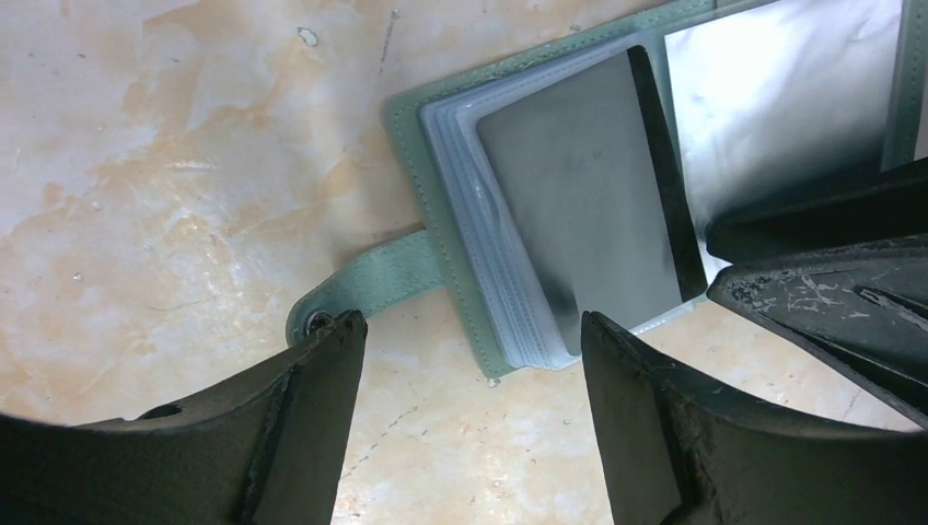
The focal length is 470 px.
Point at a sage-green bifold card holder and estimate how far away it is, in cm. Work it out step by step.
Position in the image: (571, 186)
Endpoints: (562, 39), (660, 322)
Apparent size = √((660 - 562)² + (322 - 39)²) = 299 px
Actual size ≈ 10.0 cm
Depth = focal length × actual size / apparent size = 470 × 10.0 / 299 = 15.7 cm
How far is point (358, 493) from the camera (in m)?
0.19
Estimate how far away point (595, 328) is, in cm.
13.4
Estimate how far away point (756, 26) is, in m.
0.15
